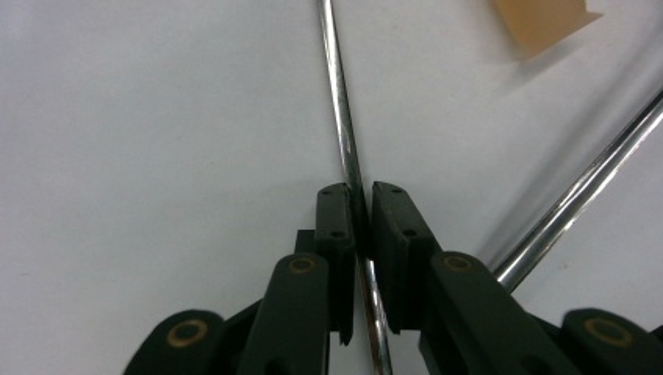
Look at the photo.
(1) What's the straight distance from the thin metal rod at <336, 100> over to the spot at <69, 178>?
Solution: 9cm or so.
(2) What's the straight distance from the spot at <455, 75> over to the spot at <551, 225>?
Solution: 6cm or so.
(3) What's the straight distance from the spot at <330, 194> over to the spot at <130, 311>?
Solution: 8cm or so.
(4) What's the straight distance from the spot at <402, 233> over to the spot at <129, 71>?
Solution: 10cm or so.
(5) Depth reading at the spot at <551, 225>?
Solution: 11cm from the camera.
